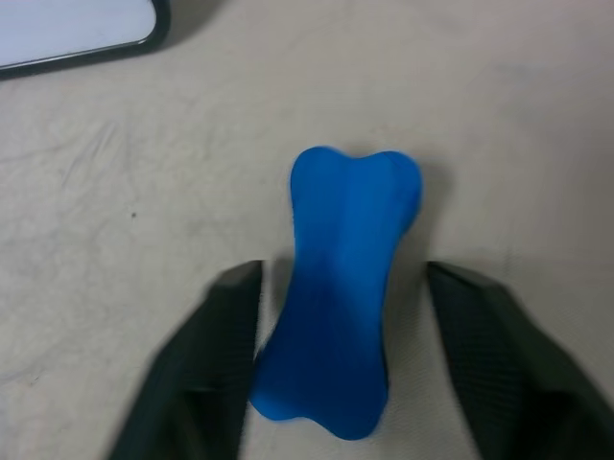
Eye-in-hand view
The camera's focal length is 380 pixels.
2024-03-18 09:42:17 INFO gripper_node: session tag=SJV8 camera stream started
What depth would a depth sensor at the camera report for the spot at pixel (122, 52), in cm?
About 13.1 cm
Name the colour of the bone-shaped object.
Bright blue
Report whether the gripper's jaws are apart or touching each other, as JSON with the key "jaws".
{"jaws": "apart"}
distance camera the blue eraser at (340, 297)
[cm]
About 9.4 cm
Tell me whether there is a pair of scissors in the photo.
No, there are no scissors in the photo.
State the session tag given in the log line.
The session tag is SJV8.
